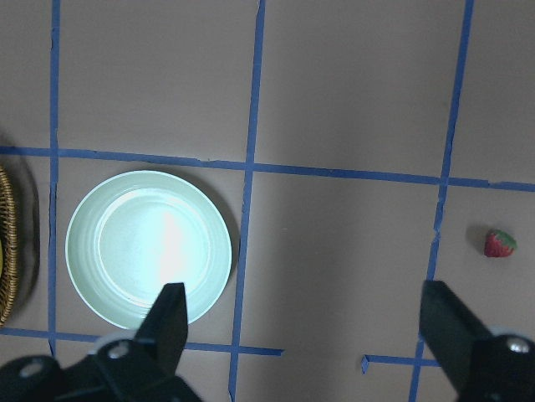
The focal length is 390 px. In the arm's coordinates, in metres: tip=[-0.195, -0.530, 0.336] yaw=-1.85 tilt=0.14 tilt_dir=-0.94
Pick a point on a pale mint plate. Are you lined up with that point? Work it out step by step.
Pale mint plate: at (149, 249)
Going straight down, the gripper lands at: (266, 206)
Error right in the picture ≈ -0.146 m
Error up in the picture ≈ -0.051 m
Picture right, in the arm's axes = (cos(yaw), sin(yaw)) = (cos(-1.85), sin(-1.85)) = (-0.276, -0.961)
Picture up, in the arm's axes = (-sin(yaw), cos(yaw)) = (0.961, -0.276)
Move = error right * picture right + error up * picture up = -0.146 * (-0.276, -0.961) + (-0.051) * (0.961, -0.276) = (-0.009, 0.154) m
Target = tip + move = (-0.195, -0.530) + (-0.009, 0.154) = (-0.204, -0.376) m
Distance to move = sqrt((-0.009)^2 + 0.154^2) = 0.154 m
Lined up (within 0.02 m)? 0.154 >= 0.02, so no
